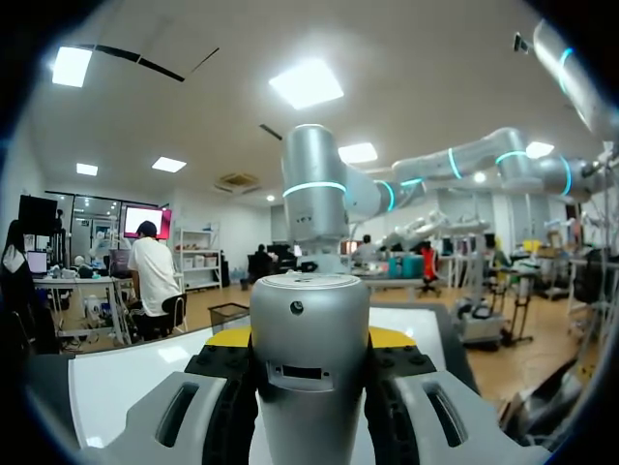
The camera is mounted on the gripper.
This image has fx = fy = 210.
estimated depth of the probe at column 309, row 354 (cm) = 7
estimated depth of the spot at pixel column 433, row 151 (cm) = 292
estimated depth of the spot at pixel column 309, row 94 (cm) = 176
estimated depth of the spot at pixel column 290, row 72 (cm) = 141
